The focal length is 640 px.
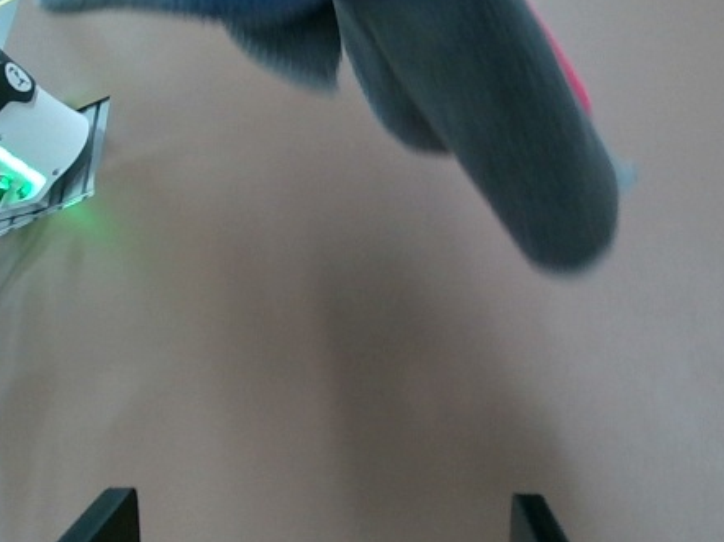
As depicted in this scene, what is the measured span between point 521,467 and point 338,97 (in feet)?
1.489

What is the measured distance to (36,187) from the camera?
2.765 ft

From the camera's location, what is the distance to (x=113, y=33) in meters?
1.007

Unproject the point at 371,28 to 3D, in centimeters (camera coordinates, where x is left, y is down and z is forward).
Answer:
(-0.3, -7.9, 20.7)

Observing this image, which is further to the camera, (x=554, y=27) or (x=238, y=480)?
(x=554, y=27)

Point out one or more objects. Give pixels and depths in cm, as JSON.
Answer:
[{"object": "cloth", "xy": [400, 45], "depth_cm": 20.5}]

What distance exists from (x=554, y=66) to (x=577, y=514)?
1.011 feet

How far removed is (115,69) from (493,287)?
711mm

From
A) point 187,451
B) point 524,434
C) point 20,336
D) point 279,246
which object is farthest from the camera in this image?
point 20,336

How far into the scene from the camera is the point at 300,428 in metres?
0.515

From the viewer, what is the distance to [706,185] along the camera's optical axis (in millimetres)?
488

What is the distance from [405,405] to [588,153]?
0.306 metres

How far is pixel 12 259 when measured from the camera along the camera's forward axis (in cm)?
79.2

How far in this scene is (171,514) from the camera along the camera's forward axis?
20.44 inches

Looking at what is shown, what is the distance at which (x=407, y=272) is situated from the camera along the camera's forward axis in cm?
55.4

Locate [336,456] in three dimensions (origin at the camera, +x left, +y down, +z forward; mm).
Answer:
(19, 144, 491)

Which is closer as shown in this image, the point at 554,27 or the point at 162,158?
the point at 554,27

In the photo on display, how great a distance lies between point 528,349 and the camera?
476 millimetres
